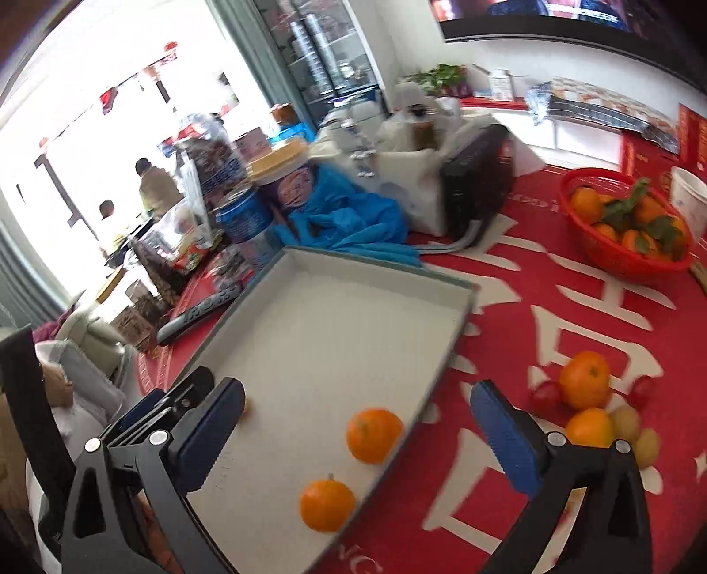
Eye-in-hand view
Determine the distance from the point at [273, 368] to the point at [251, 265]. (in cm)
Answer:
15.4
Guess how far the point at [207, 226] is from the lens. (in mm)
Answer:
329
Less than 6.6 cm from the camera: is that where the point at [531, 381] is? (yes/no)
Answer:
No
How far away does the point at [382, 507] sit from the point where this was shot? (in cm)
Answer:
13.4
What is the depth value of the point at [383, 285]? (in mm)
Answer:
244
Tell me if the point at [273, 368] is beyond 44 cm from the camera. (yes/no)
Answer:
No
